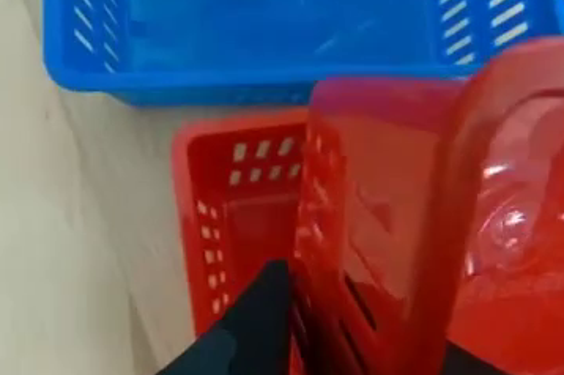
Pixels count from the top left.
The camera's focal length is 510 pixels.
Q: Work out how far the gripper fingertips are from the tilted red basket @ 515,251.
(A) 7.3 cm
(B) 5.2 cm
A: (A)
